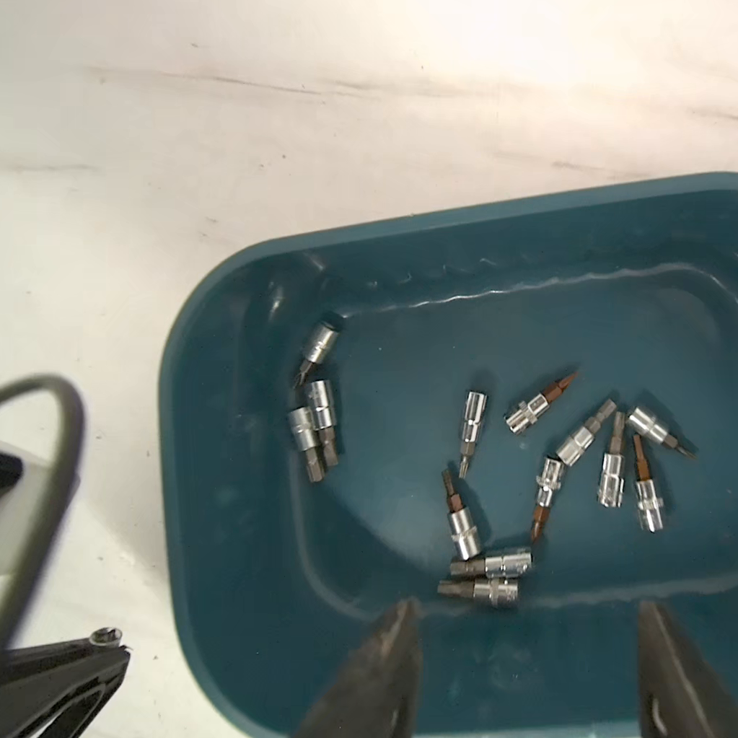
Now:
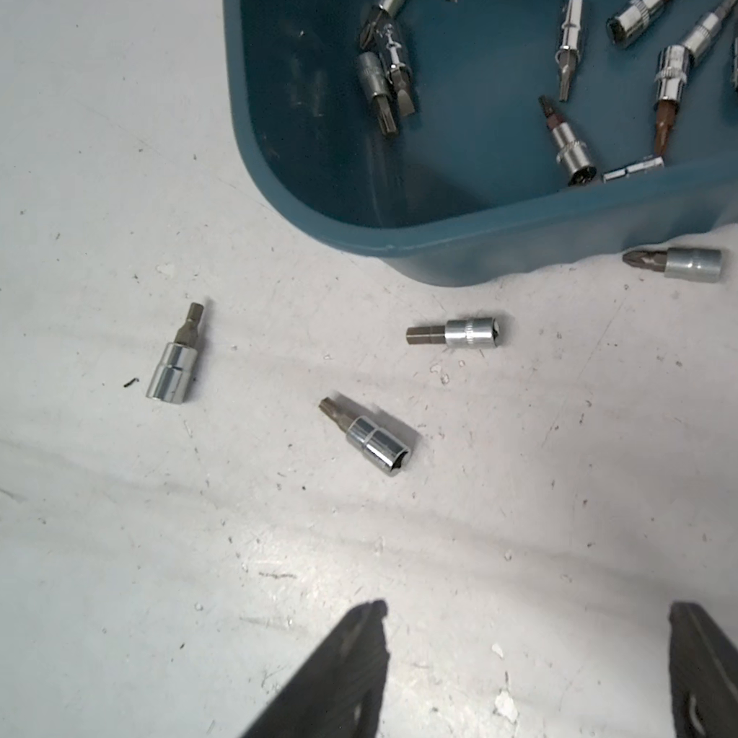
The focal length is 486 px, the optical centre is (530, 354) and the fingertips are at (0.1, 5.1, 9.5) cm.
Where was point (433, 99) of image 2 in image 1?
[354, 444]
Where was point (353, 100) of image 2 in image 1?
[284, 443]
